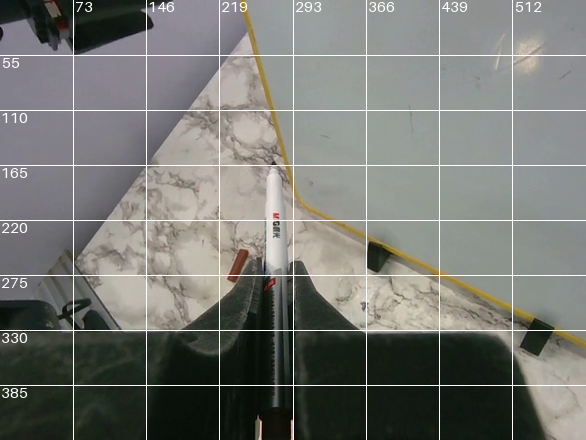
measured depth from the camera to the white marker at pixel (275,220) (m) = 0.16
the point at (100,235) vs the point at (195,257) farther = point at (100,235)
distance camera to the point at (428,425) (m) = 0.03
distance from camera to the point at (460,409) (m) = 0.03
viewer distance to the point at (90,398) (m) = 0.03
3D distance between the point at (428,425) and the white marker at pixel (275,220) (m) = 0.13
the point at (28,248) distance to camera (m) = 0.63
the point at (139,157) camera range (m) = 0.71
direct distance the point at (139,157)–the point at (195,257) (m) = 0.32
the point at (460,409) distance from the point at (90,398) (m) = 0.03
